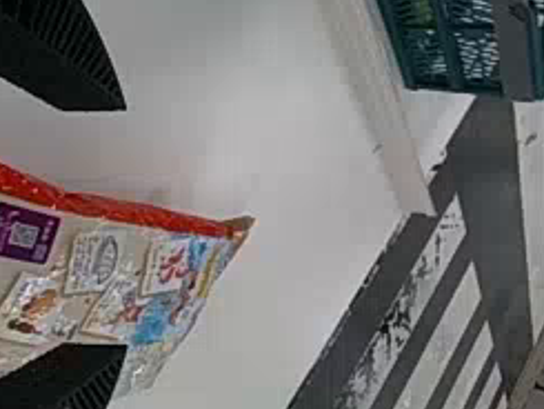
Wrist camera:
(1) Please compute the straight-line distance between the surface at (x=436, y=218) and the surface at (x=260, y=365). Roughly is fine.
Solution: 228 centimeters
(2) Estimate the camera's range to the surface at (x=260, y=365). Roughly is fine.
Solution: 52 centimeters
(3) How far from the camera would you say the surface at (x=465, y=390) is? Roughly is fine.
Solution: 392 centimeters
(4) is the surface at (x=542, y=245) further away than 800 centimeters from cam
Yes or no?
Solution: No
